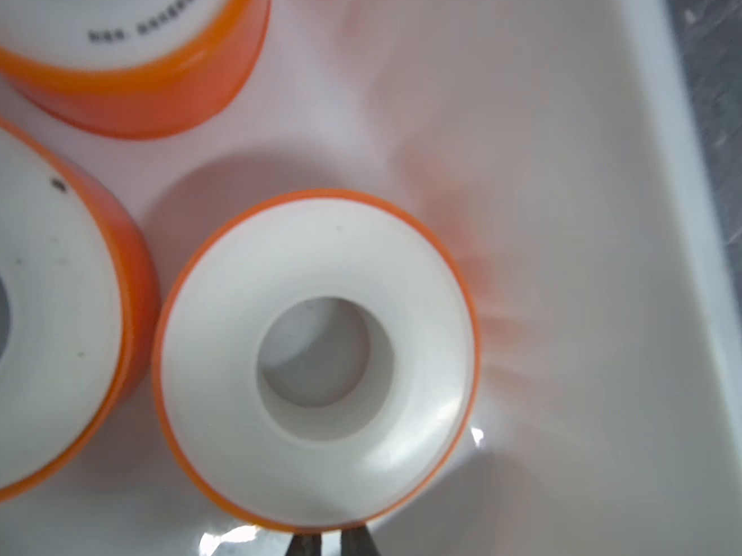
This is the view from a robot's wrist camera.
Input: Tell me if the orange-flanged sealing tape spool would slide into a 3.8 cm opening without touching the sides.
1. Yes 2. No
Output: 2.
Input: What's the distance from my viewpoint to the orange-flanged sealing tape spool?
1. 2.9 cm 2. 4.7 cm 3. 7.5 cm
Output: 3.
